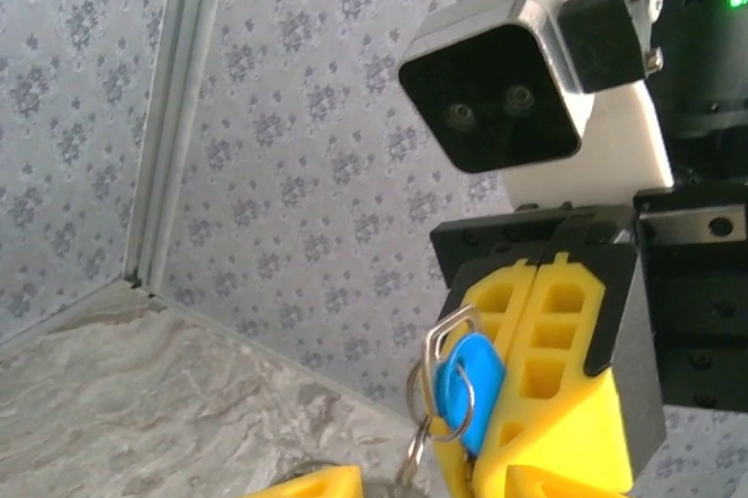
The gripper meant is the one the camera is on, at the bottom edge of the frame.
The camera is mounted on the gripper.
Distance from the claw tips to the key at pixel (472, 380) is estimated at 1 inch.
